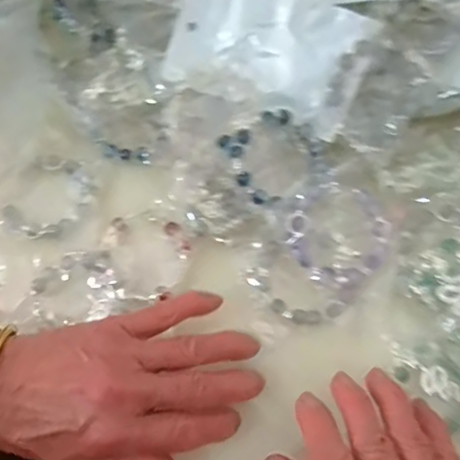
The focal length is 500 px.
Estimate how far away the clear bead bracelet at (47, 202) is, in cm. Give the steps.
Edge pixels: (76, 161), (28, 239)
Actual size ≈ 6.1 cm
Apparent size = sqrt((76 - 28)^2 + (239 - 161)^2) = 92 px
Distance = focal length * actual size / apparent size = 500 * 6.1 / 92 = 33.2 cm
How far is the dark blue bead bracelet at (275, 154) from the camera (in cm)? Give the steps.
Edge pixels: (259, 114), (306, 197)
Actual size ≈ 6.0 cm
Apparent size = sqrt((306 - 259)^2 + (197 - 114)^2) = 95 px
Distance = focal length * actual size / apparent size = 500 * 6.0 / 95 = 31.6 cm
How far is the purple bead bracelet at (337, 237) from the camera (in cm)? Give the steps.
Edge pixels: (338, 184), (338, 292)
Actual size ≈ 6.6 cm
Apparent size = 292 - 184 = 108 px
Distance = focal length * actual size / apparent size = 500 * 6.6 / 108 = 30.6 cm
